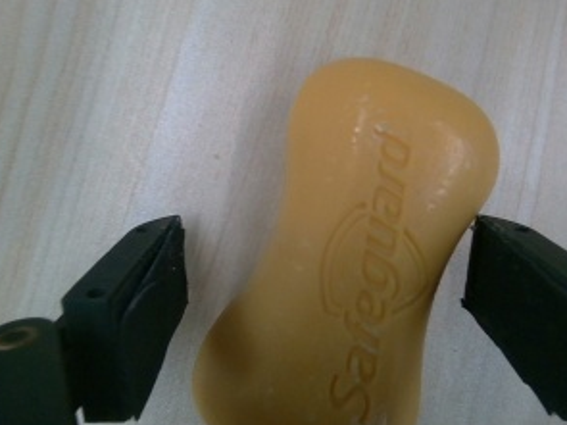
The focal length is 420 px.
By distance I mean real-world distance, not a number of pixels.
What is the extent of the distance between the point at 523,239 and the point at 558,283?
0.59 inches

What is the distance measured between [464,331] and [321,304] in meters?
0.056

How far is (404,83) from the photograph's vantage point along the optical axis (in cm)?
9.4

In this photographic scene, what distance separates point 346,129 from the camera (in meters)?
0.092

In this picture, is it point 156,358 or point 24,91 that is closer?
point 156,358

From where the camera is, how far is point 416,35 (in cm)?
12.3

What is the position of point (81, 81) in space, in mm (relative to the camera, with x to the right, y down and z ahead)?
(-53, -34, 110)

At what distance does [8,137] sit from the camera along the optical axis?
10.7 cm

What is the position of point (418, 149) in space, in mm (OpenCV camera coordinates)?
(29, -14, 91)

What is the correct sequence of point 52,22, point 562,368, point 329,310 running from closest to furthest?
1. point 562,368
2. point 329,310
3. point 52,22

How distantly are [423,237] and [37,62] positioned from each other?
0.106 m

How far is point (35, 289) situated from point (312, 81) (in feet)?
0.284

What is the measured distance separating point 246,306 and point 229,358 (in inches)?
0.49

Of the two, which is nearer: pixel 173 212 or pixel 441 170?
pixel 441 170

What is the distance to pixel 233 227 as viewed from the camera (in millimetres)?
113

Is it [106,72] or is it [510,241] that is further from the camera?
[106,72]

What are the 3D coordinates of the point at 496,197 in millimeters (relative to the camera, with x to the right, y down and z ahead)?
(64, -5, 123)

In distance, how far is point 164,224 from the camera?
0.288 feet

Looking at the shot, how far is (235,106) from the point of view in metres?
0.115

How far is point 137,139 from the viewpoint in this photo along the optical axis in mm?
111

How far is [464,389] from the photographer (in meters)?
0.119

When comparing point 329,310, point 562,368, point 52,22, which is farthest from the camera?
point 52,22

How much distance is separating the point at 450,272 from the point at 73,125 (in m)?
0.112
